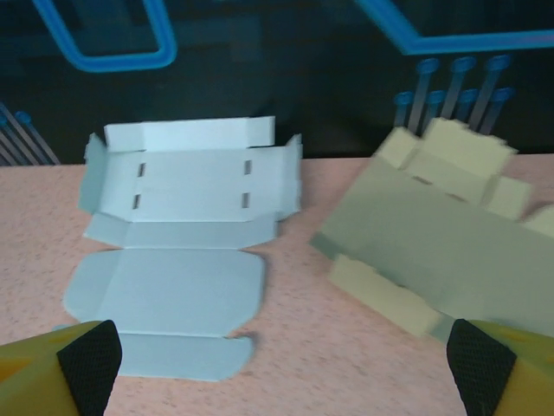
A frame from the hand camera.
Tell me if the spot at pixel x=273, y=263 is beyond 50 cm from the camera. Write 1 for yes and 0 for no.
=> 0
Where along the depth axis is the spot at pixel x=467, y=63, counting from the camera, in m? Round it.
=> 0.36 m.
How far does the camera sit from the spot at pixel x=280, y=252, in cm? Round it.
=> 38 cm.
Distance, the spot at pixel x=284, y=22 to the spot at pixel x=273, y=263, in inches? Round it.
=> 10 in.
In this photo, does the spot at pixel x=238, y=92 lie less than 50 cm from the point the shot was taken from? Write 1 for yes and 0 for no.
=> 1
